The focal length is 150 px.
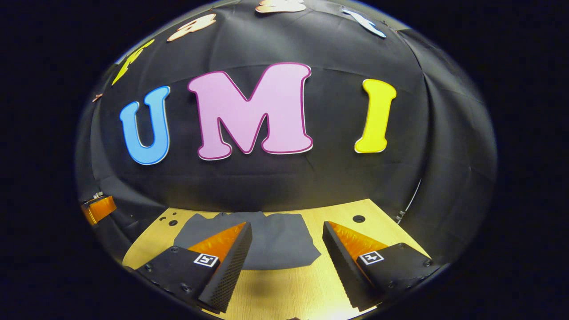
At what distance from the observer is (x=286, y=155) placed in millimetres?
438

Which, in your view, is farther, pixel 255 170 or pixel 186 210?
pixel 186 210

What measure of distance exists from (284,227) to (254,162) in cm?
29.4

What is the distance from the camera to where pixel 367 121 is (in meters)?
0.399

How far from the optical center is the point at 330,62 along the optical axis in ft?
0.969

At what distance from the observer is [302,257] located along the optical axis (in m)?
0.343

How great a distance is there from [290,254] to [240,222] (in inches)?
11.03

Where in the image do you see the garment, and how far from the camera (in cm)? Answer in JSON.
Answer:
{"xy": [271, 242], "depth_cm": 40.8}

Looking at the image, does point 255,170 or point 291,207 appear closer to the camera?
point 255,170

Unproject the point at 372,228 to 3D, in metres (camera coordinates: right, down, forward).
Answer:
(0.337, 0.282, 0.420)

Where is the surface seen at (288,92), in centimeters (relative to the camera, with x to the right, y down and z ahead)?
(0.8, -21.5, 33.8)

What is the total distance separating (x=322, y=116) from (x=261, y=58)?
0.260 meters

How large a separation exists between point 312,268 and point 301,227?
20.6 centimetres

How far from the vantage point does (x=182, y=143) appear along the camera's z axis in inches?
14.81

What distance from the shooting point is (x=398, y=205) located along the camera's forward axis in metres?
0.557

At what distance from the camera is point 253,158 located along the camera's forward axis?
0.430 meters

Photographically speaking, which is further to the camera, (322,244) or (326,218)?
(326,218)

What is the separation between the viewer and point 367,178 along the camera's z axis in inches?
21.29
